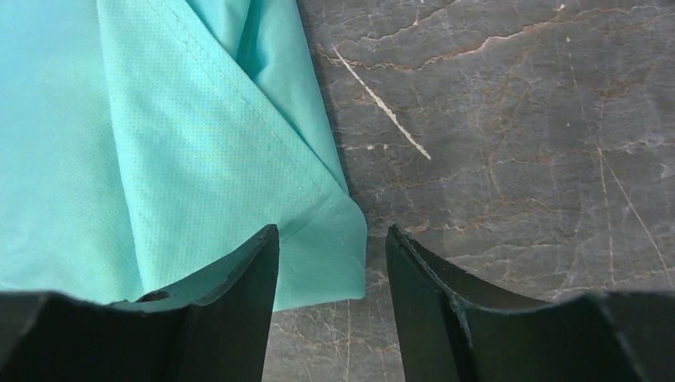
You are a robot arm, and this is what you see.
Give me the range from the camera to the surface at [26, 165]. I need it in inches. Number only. 6.4
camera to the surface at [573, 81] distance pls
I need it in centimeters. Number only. 15.1
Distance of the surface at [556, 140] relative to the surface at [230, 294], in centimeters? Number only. 15.2
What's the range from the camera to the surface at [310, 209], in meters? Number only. 0.150
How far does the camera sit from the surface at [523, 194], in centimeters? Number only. 15.6
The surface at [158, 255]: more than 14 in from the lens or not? No
